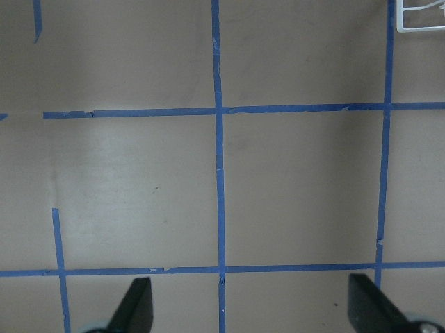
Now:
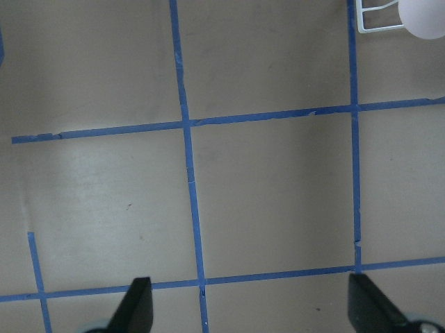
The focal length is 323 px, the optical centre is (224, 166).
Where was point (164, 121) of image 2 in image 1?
[197, 107]
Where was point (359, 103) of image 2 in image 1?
[392, 101]
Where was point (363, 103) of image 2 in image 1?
[396, 101]
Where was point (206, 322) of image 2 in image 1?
[224, 310]
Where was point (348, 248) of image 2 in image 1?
[369, 245]
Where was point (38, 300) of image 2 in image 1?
[57, 276]
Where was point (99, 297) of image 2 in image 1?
[119, 278]
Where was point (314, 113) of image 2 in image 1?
[347, 108]
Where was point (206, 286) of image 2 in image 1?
[226, 273]
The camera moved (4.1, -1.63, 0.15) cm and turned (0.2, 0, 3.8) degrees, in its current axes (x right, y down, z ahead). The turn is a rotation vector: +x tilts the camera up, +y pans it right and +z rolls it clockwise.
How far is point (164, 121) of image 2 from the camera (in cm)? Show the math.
In image 1: (197, 107)
Lens distortion: small
Corrected for the turn = (197, 107) rotated by (-0.2, 0, -3.8) degrees = (193, 110)
Shift in x = 193 − 164 = 29 px
Pixels from centre = 193 − 224 = -31 px
Depth = (focal length × move right − pixels from centre × move ahead) ÷ shift = (323 × 4.1 − (-31) × 0.15) ÷ 29 = (1324.3 − (-4.65)) ÷ 29 = 1328.95 ÷ 29 = 45.8 cm
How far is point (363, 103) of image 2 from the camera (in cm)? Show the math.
In image 1: (396, 101)
Lens distortion: small
Corrected for the turn = (396, 101) rotated by (-0.2, 0, -3.8) degrees = (391, 91)
Shift in x = 391 − 363 = 28 px
Pixels from centre = 391 − 224 = 167 px
Depth = (focal length × move right − pixels from centre × move ahead) ÷ shift = (323 × 4.1 − 167 × 0.15) ÷ 28 = (1324.3 − 25.05) ÷ 28 = 1299.25 ÷ 28 = 46.4 cm
